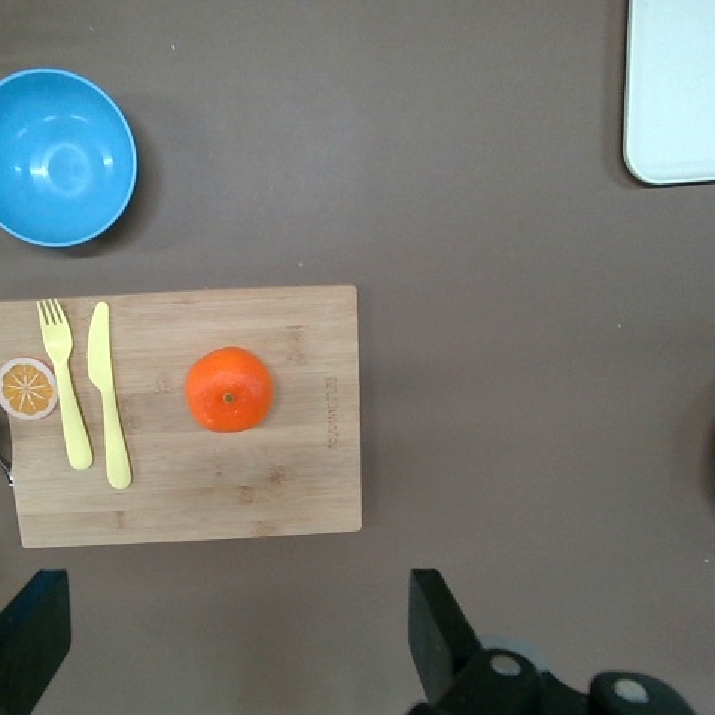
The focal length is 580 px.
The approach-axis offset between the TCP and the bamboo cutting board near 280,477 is 378 millimetres.
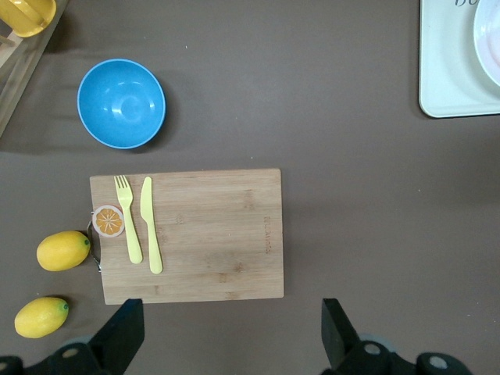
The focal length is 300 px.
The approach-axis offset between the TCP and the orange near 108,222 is 361 millimetres.
